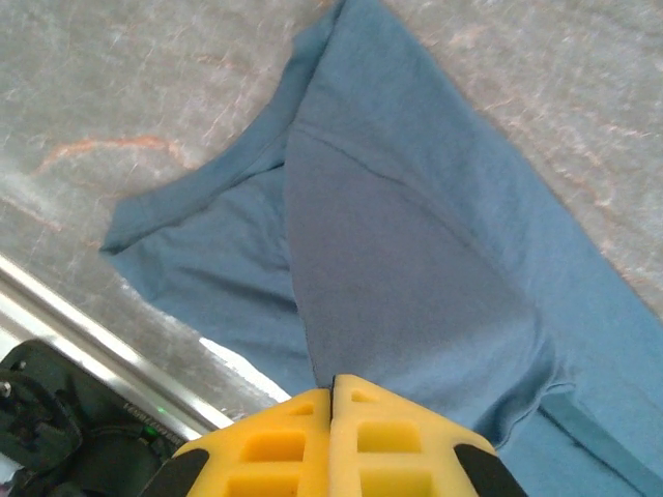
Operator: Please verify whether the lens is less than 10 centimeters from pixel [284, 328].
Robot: No.
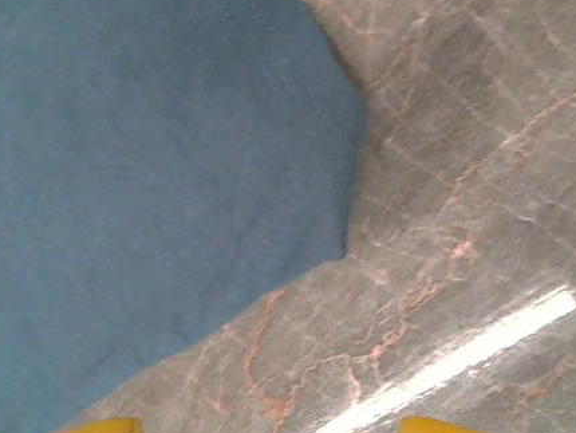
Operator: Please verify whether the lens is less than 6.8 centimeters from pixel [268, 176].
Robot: No.
